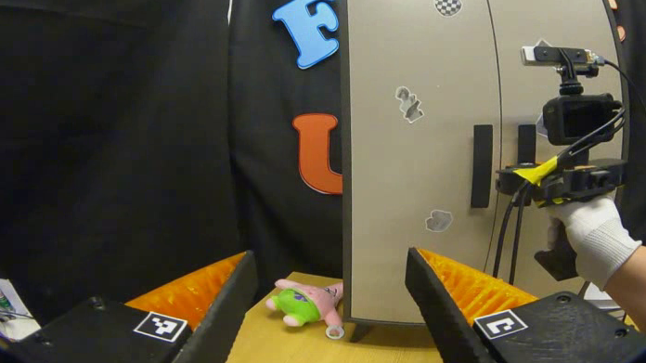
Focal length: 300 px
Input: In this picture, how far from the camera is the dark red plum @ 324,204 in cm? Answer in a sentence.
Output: I can't tell, because I don't see any dark red plum.
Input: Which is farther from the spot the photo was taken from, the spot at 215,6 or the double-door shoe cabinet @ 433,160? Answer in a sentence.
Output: Of the two, the spot at 215,6 and the double-door shoe cabinet @ 433,160, the farther is the spot at 215,6.
